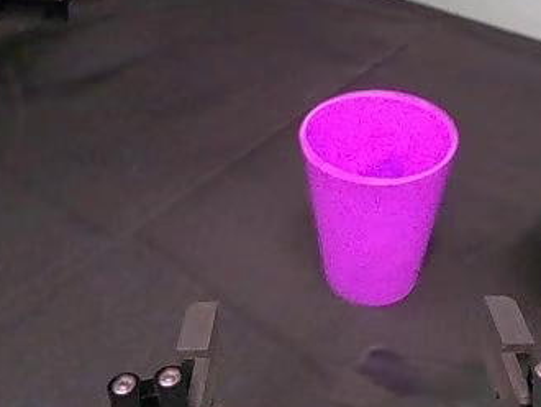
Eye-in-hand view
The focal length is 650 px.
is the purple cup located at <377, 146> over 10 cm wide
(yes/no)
No
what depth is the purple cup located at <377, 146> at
It's 303 mm away.
